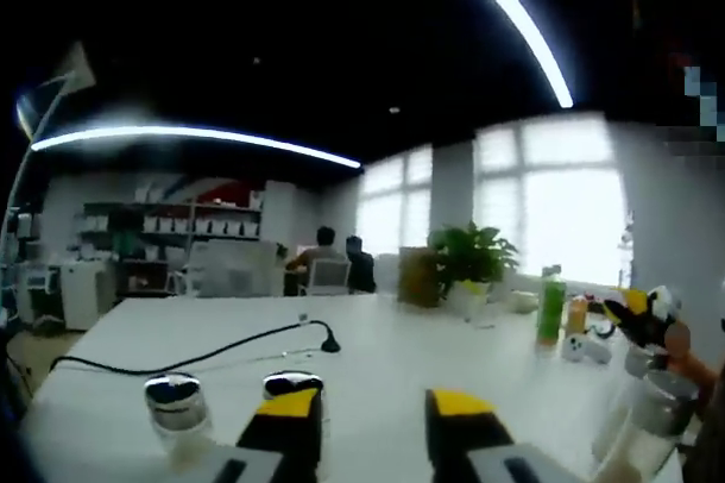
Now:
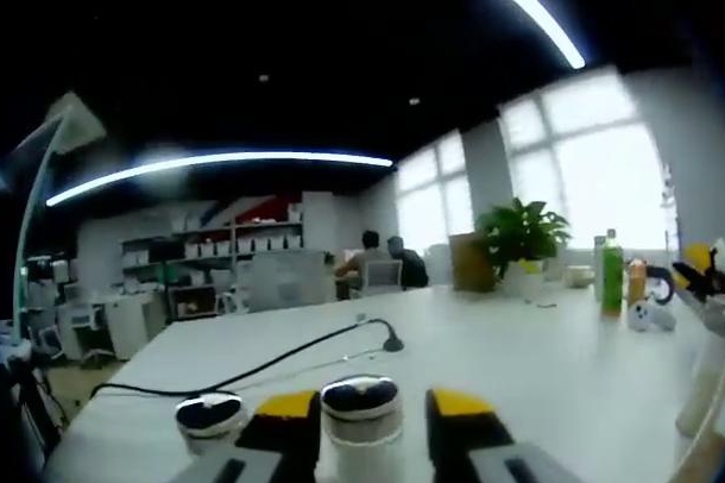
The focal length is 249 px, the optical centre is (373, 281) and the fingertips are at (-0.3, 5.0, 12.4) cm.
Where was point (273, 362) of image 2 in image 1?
[220, 350]
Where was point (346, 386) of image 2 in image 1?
[283, 379]
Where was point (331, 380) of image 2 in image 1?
[270, 372]
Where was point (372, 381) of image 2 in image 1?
[302, 377]
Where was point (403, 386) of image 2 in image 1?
[334, 385]
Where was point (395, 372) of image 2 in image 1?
[328, 372]
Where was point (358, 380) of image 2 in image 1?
[294, 375]
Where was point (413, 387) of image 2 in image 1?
[343, 387]
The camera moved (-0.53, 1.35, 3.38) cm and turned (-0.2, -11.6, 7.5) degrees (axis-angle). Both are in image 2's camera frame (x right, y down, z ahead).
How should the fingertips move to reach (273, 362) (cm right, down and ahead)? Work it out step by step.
Same point in image 1: (220, 350)
Lens distortion: too large to triangulate
Estimated depth ≈ 33.1 cm
Right of the camera ≈ -14.6 cm
Down from the camera ≈ 11.8 cm
Offset = (right, down, depth) - fingertips = (-14.6, 11.8, 33.1) - (-0.3, 5.0, 12.4) = (-14.3, 6.8, 20.7) cm
Is that point where the fingertips would close? no
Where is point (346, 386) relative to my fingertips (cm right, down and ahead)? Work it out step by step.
Same point in image 1: (283, 379)
Lens distortion: small
Without the rotation = (283, 379) rotated by (0.2, 11.6, -7.5) degrees = (349, 381)
Shift in y = 381 - 386 = -5 px, too small to triangulate
Estimated depth ≈ 13.7 cm
Right of the camera ≈ -1.6 cm
Down from the camera ≈ 6.1 cm
Offset = (right, down, depth) - fingertips = (-1.6, 6.1, 13.7) - (-0.3, 5.0, 12.4) = (-1.3, 1.1, 1.3) cm
Is that point where the fingertips would close? maybe
